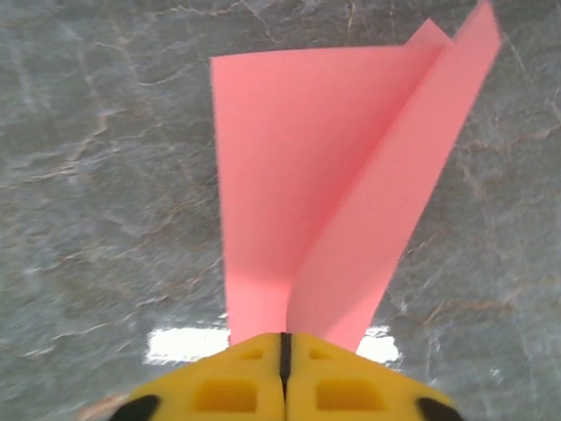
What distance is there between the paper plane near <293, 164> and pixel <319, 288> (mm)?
Just about 43mm.
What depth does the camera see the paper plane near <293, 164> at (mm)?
Maybe 130mm.
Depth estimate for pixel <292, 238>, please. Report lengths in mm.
135mm or so.
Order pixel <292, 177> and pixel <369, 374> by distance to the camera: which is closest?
Going with pixel <369, 374>.
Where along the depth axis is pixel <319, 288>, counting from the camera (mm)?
I'd say 138mm.
